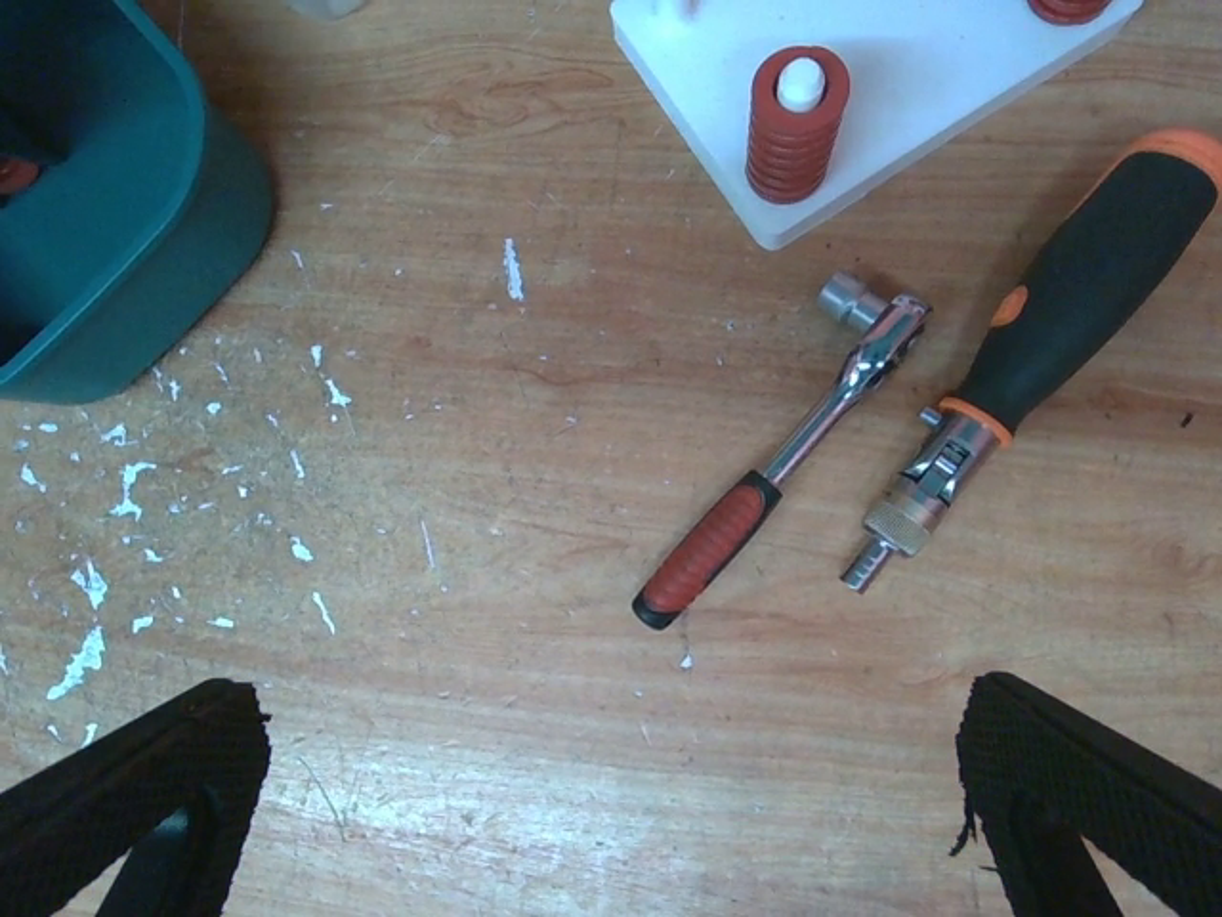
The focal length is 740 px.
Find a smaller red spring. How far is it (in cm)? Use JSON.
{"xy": [797, 125], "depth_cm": 22.7}
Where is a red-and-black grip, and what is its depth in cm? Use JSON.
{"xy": [709, 545], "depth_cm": 26.1}
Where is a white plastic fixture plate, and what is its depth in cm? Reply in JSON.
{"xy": [936, 77], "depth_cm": 27.3}
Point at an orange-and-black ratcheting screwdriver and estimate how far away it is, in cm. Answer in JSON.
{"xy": [1070, 287], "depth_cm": 24.1}
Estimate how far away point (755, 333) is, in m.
0.287
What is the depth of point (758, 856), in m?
0.265
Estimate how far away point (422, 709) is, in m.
0.289
